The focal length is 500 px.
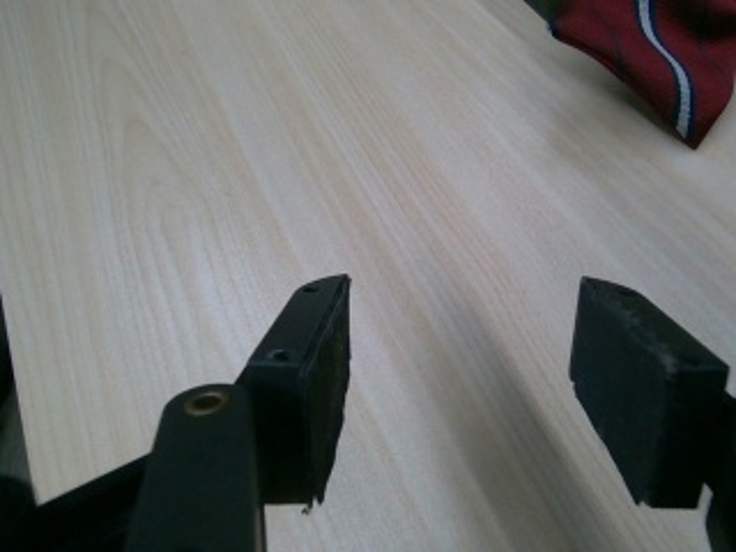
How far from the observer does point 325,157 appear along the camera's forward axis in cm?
18.5

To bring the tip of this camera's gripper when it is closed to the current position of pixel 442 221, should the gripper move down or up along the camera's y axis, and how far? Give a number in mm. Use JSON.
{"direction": "up", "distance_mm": 24}

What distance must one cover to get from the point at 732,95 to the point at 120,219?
222mm

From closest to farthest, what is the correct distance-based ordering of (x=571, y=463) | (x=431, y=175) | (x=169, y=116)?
(x=571, y=463) < (x=431, y=175) < (x=169, y=116)

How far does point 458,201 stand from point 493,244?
0.020 meters

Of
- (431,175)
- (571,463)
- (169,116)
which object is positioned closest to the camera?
(571,463)

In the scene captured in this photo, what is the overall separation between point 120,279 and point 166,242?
0.068ft

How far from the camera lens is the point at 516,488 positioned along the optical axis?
130mm

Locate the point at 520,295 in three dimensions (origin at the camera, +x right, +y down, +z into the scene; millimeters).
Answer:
(47, 6, 148)

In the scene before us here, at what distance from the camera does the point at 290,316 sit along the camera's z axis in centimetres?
8.9

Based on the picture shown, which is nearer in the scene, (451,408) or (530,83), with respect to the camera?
(451,408)

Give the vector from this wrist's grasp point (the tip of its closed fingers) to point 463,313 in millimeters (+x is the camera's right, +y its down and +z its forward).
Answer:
(10, 5, 40)

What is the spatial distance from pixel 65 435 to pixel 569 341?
16.3 centimetres

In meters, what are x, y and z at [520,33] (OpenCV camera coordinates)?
(0.058, -0.091, 0.183)

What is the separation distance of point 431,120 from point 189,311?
0.108 meters

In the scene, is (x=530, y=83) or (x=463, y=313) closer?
(x=463, y=313)

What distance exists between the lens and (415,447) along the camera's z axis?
14.1 centimetres

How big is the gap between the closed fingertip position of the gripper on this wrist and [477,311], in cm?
4.2

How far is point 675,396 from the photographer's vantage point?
0.064 meters

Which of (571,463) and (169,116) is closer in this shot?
(571,463)

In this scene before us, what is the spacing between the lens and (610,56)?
0.461 ft

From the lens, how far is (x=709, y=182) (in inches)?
5.69

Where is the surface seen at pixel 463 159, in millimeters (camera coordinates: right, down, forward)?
(33, -40, 170)

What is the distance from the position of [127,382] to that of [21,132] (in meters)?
0.137

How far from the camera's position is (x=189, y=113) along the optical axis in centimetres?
21.1

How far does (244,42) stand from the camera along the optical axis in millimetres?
218

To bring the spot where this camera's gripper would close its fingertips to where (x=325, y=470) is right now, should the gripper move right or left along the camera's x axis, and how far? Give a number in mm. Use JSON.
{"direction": "left", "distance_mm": 26}
